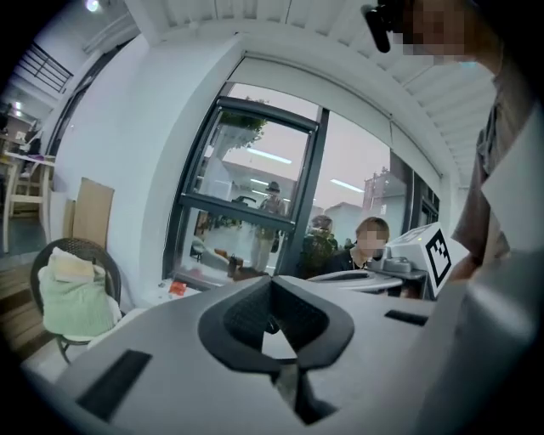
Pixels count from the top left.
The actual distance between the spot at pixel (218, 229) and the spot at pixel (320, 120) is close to 125 cm.
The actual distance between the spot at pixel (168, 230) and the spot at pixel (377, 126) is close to 210 cm.
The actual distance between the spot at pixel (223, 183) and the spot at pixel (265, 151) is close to 40 cm.
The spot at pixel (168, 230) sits 77 cm from the camera.
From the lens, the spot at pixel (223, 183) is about 89 cm away.
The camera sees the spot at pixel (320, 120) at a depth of 90 cm.
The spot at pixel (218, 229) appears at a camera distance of 98 cm.
